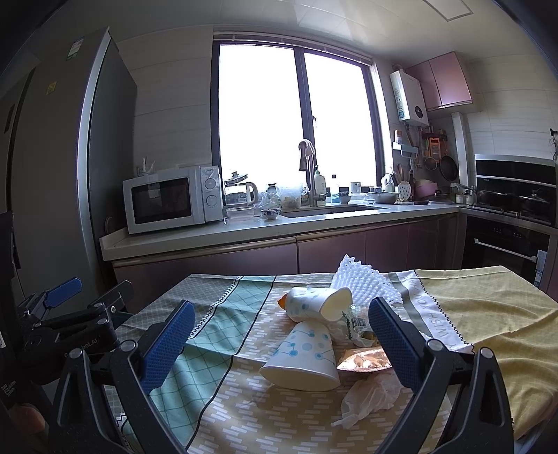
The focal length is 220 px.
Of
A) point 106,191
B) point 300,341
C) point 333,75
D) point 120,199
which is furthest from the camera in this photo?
point 333,75

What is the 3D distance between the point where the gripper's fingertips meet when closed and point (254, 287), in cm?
36.7

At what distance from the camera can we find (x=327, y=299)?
25.3 centimetres

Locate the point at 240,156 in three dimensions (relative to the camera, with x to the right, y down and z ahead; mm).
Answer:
(-269, -578, 1357)

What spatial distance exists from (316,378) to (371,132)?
6.667 feet

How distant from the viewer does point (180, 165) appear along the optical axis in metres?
1.137

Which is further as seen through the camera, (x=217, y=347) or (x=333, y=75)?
(x=333, y=75)

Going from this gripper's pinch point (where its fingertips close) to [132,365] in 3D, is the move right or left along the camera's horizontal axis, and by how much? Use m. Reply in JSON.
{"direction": "left", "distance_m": 0.055}

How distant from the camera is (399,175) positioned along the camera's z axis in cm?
160.7

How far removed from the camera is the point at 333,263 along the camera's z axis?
35.39 inches

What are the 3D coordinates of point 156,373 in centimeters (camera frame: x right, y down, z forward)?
(-5.0, 5.3, 6.3)

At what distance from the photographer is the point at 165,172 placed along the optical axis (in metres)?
0.789

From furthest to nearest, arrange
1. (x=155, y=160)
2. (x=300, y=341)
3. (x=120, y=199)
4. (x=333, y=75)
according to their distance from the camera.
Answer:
(x=333, y=75) → (x=155, y=160) → (x=120, y=199) → (x=300, y=341)

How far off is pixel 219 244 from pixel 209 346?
0.494 m

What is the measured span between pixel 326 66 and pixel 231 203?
1.500m

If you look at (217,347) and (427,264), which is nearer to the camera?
(217,347)

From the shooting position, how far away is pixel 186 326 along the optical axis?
0.095 metres

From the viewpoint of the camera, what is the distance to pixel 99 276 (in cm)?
56.7

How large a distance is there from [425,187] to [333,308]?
1888 mm

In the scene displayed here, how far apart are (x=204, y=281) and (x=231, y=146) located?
1.104 m

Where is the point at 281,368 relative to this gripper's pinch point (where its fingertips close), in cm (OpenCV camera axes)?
(0.0, 9.5, 6.5)

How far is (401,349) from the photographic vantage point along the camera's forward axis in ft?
0.238

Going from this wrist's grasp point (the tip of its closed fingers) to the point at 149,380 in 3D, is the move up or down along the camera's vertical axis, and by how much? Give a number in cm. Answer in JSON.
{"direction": "down", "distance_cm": 1.7}

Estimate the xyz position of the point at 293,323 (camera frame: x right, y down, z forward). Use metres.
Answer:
(0.021, 0.137, 0.340)

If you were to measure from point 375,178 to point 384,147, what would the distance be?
1.027 feet

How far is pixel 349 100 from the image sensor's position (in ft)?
5.008
